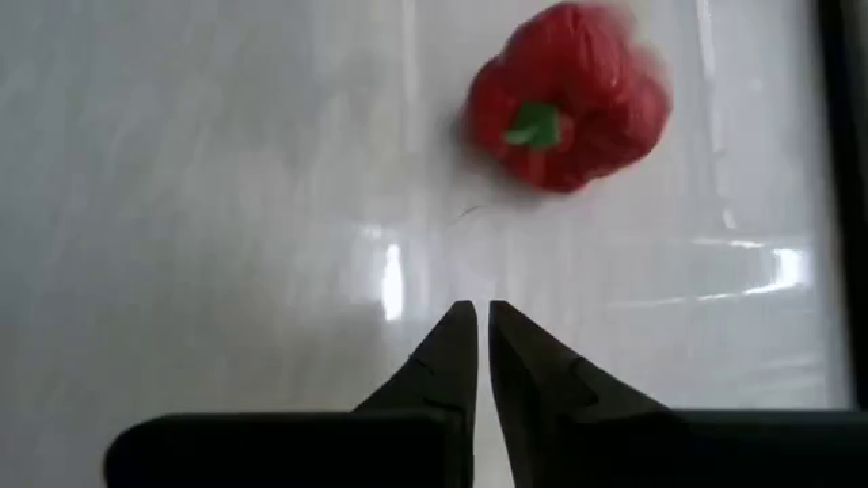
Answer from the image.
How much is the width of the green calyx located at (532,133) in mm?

17 mm

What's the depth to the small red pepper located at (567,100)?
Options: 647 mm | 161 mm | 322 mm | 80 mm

161 mm

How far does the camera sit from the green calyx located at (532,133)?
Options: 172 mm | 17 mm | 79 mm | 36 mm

172 mm

